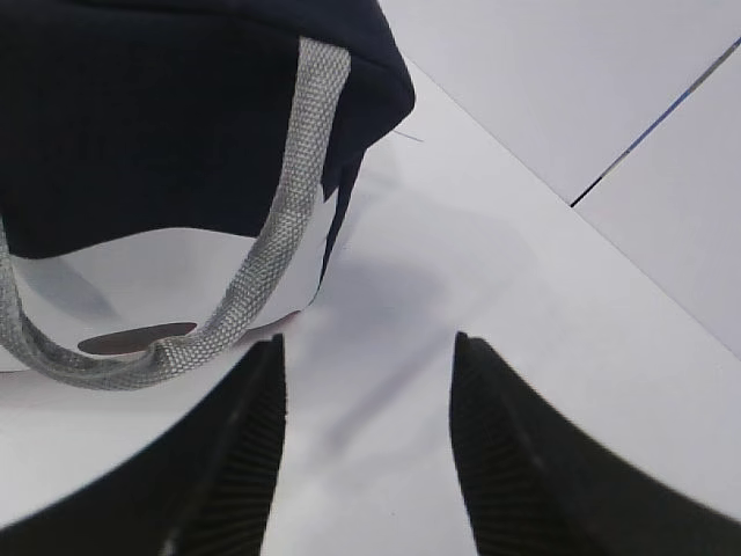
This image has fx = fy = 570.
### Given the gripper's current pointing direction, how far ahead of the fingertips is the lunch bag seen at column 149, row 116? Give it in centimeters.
About 9.6 cm.

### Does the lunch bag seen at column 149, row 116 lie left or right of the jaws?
The answer is left.

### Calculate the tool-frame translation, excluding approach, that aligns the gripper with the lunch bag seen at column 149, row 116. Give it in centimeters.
Shift 7.1 cm left and 3.7 cm up.

